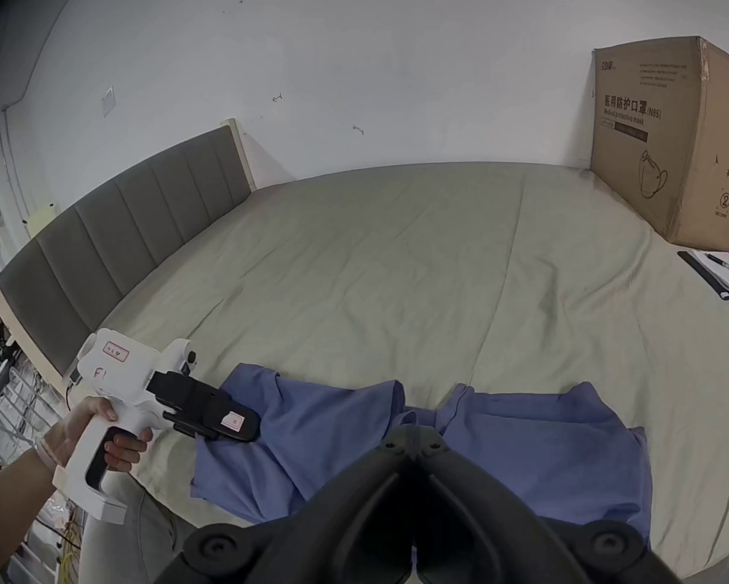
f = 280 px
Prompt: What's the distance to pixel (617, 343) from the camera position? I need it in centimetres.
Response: 25.0

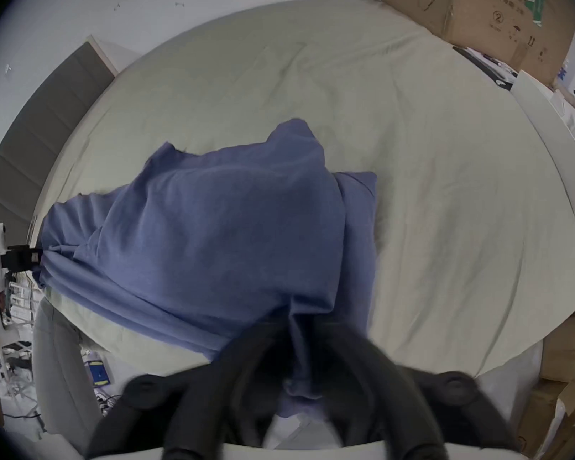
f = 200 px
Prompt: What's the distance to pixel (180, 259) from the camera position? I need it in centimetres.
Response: 12.2

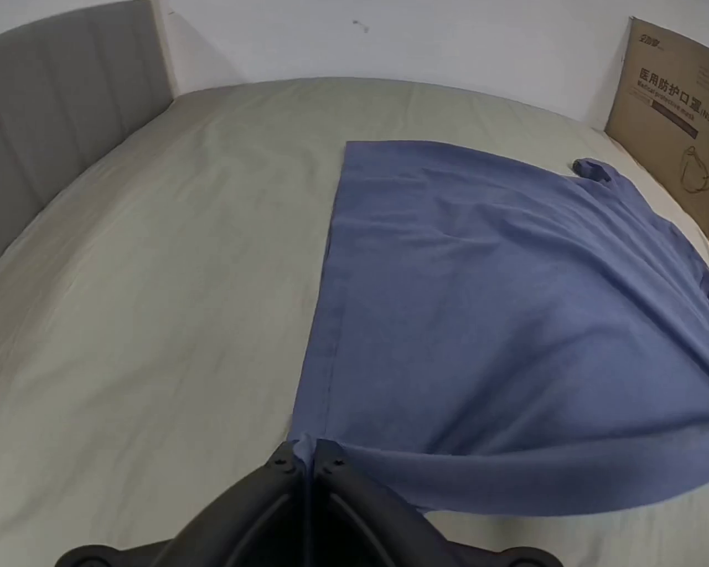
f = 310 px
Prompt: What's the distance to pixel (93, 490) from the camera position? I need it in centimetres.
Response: 12.0

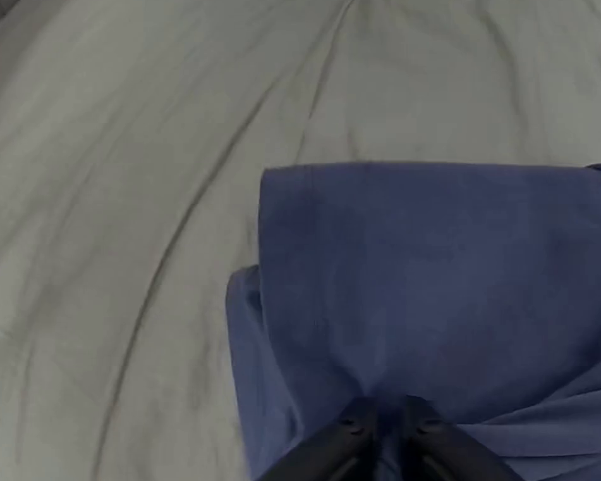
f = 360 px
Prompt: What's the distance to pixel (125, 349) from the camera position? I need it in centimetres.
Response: 13.8

